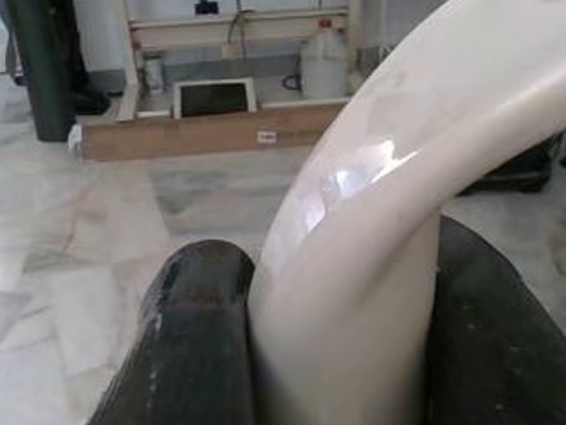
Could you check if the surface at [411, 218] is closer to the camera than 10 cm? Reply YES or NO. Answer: YES
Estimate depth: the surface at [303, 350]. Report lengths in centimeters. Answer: 7.1 cm
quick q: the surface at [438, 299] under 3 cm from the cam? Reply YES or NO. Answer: NO
